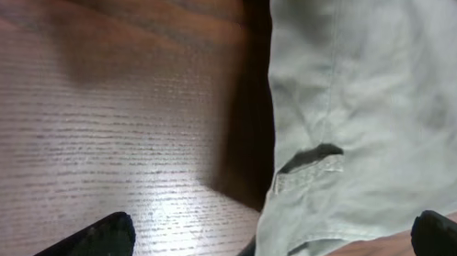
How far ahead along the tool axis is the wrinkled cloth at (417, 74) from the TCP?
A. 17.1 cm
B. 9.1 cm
A
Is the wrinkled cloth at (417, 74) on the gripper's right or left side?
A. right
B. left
A
